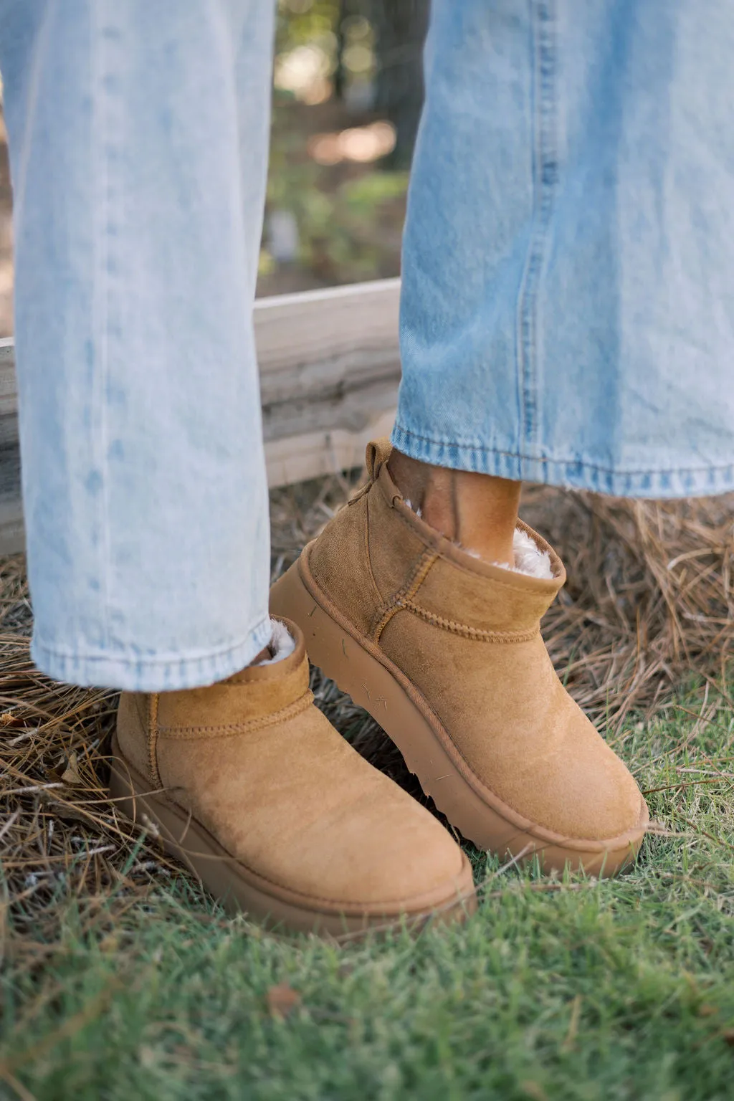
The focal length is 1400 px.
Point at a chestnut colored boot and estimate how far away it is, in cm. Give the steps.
Location: (462, 678)
Edge pixels: (333, 520), (614, 870)
Size in the image = √((614 - 333)² + (870 - 520)²) = 449 px
Actual size ≈ 23.1 cm
Depth = focal length · actual size / size in the image = 1400 · 23.1 / 449 = 72.0 cm
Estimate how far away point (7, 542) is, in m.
0.885
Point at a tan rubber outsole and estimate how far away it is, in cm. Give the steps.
Location: (431, 739)
Edge pixels: (273, 590), (613, 874)
Size in the image = √((613 - 273)² + (874 - 590)²) = 443 px
Actual size ≈ 23.4 cm
Depth = focal length · actual size / size in the image = 1400 · 23.4 / 443 = 74.0 cm
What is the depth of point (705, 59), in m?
0.638
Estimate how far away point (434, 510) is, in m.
0.721
